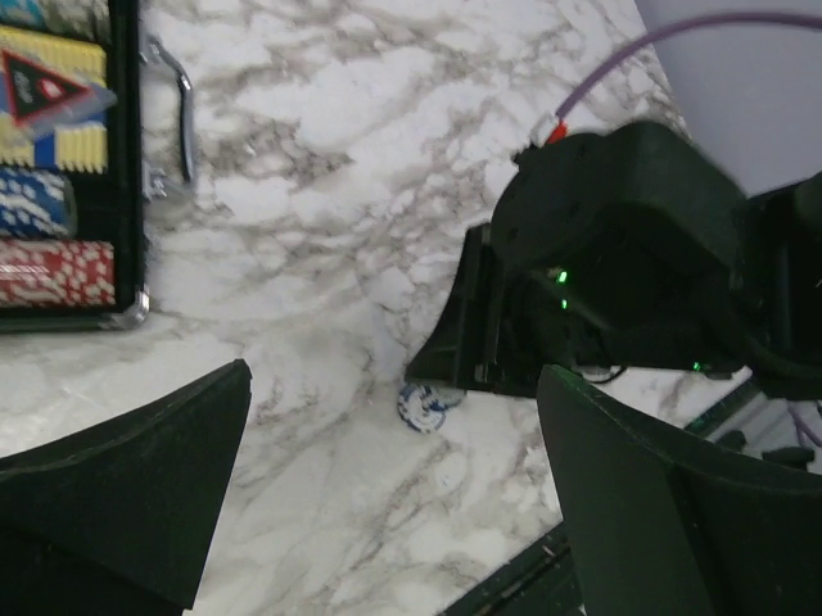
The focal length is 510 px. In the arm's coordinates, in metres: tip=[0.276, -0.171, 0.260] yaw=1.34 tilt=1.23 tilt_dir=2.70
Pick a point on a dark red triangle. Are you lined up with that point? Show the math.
Dark red triangle: pixel (39, 90)
Going straight down, the gripper lands at: (233, 430)
Offset right in the picture ~ -0.143 m
Offset up in the picture ~ 0.199 m
Picture right, in the arm's axes = (cos(yaw), sin(yaw)) = (cos(1.34), sin(1.34)) = (0.229, 0.973)
Picture up, in the arm's axes = (-sin(yaw), cos(yaw)) = (-0.973, 0.229)
Move = offset right * picture right + offset up * picture up = -0.143 * (0.229, 0.973) + 0.199 * (-0.973, 0.229) = (-0.226, -0.094) m
New position = tip + move = (0.276, -0.171) + (-0.226, -0.094) = (0.050, -0.265) m
Distance to move = sqrt((-0.226)**2 + (-0.094)**2) = 0.245 m
Lined up (within 0.02 m)? 0.245 >= 0.02, so no
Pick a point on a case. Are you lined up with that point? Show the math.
Case: pixel (112, 198)
Going straight down, the gripper lands at: (233, 430)
Offset right in the picture ~ -0.096 m
Offset up in the picture ~ 0.142 m
Picture right, in the arm's axes = (cos(yaw), sin(yaw)) = (cos(1.34), sin(1.34)) = (0.229, 0.973)
Picture up, in the arm's axes = (-sin(yaw), cos(yaw)) = (-0.973, 0.229)
Move = offset right * picture right + offset up * picture up = -0.096 * (0.229, 0.973) + 0.142 * (-0.973, 0.229) = (-0.160, -0.061) m
New position = tip + move = (0.276, -0.171) + (-0.160, -0.061) = (0.116, -0.232) m
Distance to move = sqrt((-0.160)**2 + (-0.061)**2) = 0.171 m
Lined up (within 0.02 m)? 0.171 >= 0.02, so no
